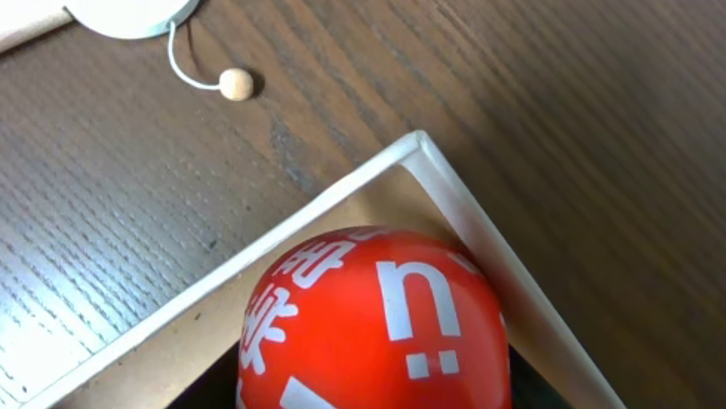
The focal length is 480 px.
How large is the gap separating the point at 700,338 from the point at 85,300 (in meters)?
0.23

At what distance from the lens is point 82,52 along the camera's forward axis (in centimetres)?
16.8

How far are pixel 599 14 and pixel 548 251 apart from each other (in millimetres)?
102

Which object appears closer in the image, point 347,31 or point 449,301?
point 449,301

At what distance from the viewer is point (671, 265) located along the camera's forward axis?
195mm

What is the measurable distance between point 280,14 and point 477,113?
0.276ft

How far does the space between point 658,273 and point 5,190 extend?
9.65 inches

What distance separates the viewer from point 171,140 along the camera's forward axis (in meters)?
0.17

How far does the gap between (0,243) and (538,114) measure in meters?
0.20

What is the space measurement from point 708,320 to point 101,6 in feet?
0.85

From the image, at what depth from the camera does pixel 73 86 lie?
166 mm

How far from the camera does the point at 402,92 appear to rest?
7.22 inches

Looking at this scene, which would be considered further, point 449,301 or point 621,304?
point 621,304

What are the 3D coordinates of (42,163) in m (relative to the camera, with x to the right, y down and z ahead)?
(-0.109, -0.014, 0.164)

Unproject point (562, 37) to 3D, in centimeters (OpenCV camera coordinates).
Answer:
(8.2, -6.9, 19.4)

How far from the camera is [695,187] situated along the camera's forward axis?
199 millimetres

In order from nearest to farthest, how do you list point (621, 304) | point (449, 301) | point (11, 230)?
point (449, 301) < point (11, 230) < point (621, 304)

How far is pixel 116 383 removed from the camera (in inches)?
6.36

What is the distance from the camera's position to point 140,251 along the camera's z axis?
0.17m

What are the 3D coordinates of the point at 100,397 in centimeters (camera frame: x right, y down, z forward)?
(-8.7, 6.4, 16.1)

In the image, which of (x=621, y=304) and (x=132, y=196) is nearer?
(x=132, y=196)

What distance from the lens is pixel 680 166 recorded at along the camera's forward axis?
19.9 centimetres

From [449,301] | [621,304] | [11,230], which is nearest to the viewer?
[449,301]
